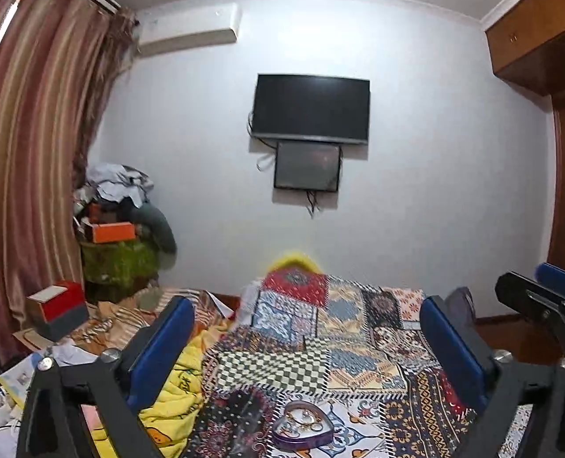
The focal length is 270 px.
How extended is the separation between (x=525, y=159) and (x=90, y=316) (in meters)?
2.917

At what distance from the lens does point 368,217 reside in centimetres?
164.5

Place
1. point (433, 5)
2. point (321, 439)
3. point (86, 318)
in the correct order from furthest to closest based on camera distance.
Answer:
point (433, 5), point (86, 318), point (321, 439)

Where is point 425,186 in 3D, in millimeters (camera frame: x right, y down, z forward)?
(919, -276, 1567)

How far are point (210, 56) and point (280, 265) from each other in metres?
1.570

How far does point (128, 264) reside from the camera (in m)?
1.445

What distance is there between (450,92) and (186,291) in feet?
6.736

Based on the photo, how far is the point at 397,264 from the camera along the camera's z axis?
1.667m

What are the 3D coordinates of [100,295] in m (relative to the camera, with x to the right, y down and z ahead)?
(-1.227, 0.450, 1.477)

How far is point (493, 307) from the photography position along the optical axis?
1.614m

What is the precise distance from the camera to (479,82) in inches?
54.84

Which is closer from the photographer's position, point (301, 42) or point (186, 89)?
point (301, 42)

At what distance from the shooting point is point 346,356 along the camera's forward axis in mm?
568

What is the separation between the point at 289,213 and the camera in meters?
1.705

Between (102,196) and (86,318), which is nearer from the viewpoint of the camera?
(86,318)

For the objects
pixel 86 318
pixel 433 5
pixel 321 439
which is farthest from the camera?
pixel 433 5

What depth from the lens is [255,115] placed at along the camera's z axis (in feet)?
5.174

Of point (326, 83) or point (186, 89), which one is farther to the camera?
point (186, 89)

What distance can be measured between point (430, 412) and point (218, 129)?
180.6 cm

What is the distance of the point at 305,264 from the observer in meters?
1.727

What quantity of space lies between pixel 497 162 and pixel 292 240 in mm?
1602

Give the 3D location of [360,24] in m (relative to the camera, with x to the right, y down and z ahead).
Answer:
(0.516, -1.452, 1.459)

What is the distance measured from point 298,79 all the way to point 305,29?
0.455m
